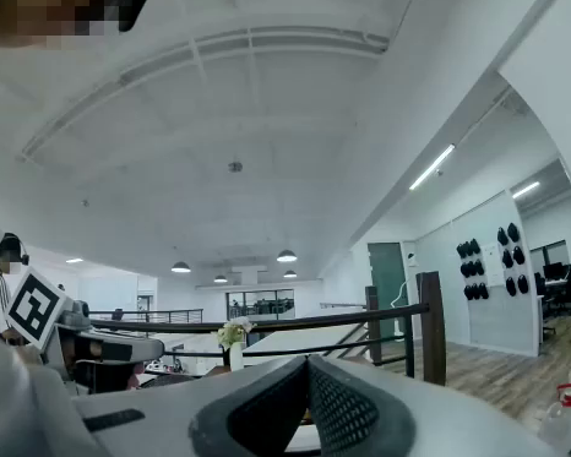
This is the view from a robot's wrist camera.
**distance camera the spot at (x=366, y=271)
(Unit: meters) Tell me briefly.**
The spot at (x=366, y=271) lies at roughly 3.64 m from the camera.

**how far away is the spot at (x=433, y=139) from the camera in this shot
(Unit: meters) Tell me briefly.**
In camera coordinates, the spot at (x=433, y=139) has a depth of 1.05 m.

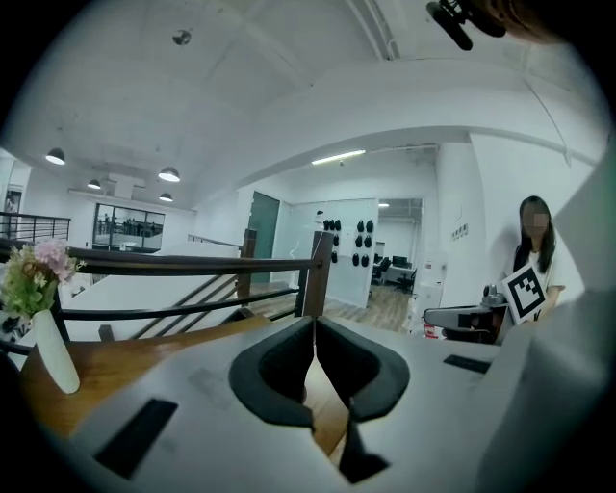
**distance camera the spot at (x=345, y=180)
(Unit: meters) Tell me briefly.**
The spot at (x=345, y=180) lies at roughly 3.29 m from the camera.

**how far away is the spot at (x=265, y=130) from the camera in this shot
(Unit: meters) Tell me briefly.**
In camera coordinates, the spot at (x=265, y=130) has a depth of 2.00 m.

